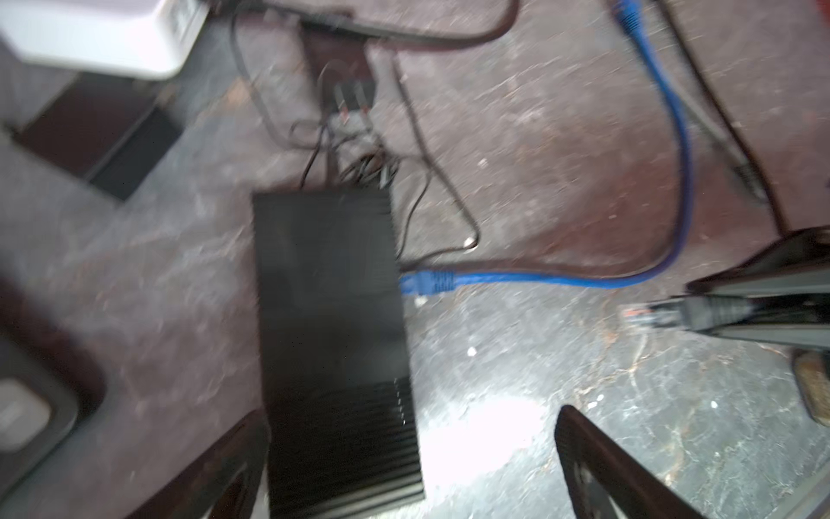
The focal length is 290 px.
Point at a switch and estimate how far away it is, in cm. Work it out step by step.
Position in the image: (332, 315)
Edges: (260, 357), (408, 347)
Apparent size = sqrt((408 - 260)^2 + (357 - 347)^2) = 148 px
Actual size ≈ 6.6 cm
Distance = focal length * actual size / apparent size = 290 * 6.6 / 148 = 12.9 cm
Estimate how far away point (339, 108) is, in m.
0.185
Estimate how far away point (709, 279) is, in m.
0.128
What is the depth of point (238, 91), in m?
0.179
